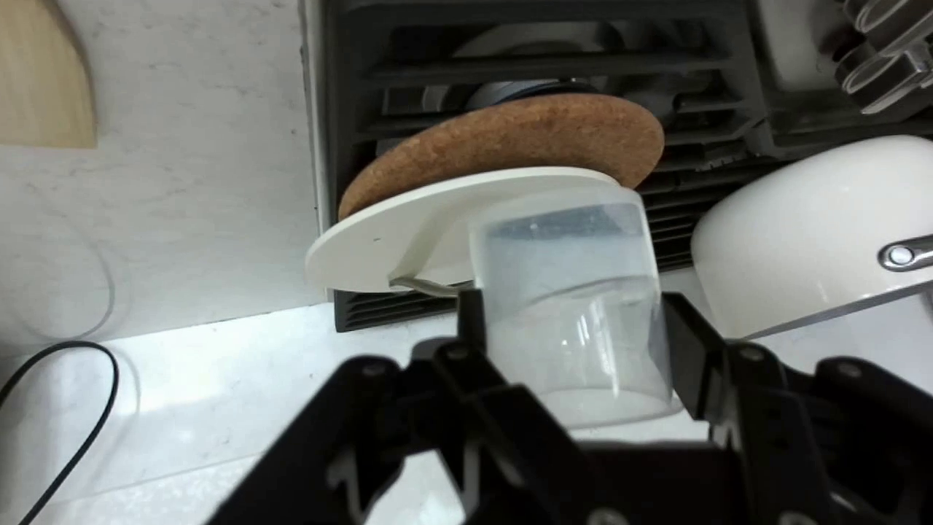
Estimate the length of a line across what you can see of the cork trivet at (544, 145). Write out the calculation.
True size ≈ 14.5 cm
Opposite edges: (368, 165), (662, 133)
Size in pixels = √((662 - 368)² + (165 - 133)²) = 296 px
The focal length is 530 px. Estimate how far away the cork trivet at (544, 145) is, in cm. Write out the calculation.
Depth = focal length · true size / size in pixels = 530 · 14.5 / 296 = 26.0 cm
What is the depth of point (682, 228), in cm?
51.1
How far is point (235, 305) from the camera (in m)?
0.569
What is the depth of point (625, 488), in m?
0.083
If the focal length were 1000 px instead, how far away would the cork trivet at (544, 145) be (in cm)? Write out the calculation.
Depth = focal length · true size / size in pixels = 1000 · 14.5 / 296 = 49.0 cm
